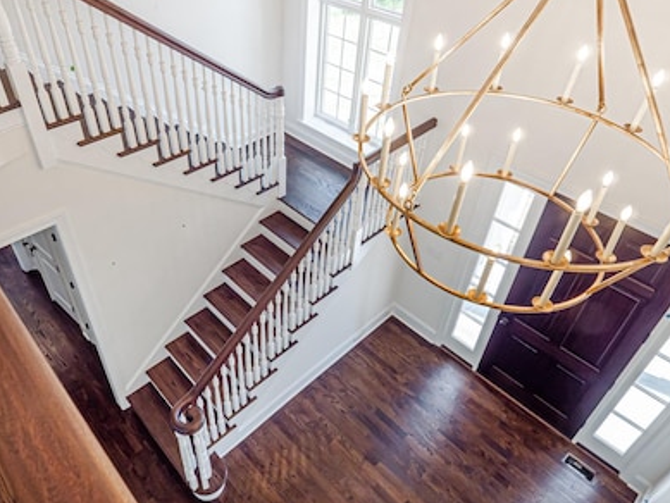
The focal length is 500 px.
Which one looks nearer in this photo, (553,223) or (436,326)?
(553,223)

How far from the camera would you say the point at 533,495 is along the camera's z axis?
3.86 m

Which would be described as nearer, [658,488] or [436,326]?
[658,488]

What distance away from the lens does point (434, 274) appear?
4428mm

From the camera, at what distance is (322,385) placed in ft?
14.3

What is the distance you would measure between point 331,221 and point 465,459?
2.18 m

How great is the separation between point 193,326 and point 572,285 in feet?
9.65

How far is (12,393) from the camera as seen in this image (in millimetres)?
574

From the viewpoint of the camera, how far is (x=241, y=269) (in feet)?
14.0

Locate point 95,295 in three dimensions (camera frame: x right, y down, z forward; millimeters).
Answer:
(-1726, 311, 3495)

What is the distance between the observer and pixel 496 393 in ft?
14.8

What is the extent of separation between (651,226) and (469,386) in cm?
206

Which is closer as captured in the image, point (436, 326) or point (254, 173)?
point (254, 173)

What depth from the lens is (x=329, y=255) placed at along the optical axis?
358 cm

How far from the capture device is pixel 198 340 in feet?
13.7

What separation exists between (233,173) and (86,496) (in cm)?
350

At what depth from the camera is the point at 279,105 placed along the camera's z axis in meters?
3.69

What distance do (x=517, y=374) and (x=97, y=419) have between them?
3503 millimetres

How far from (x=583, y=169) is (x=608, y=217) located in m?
0.40

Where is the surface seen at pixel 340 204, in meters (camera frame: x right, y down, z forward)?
(0.02, -0.31, 3.25)

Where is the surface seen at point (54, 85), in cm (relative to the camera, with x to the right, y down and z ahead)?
(-155, -92, 260)
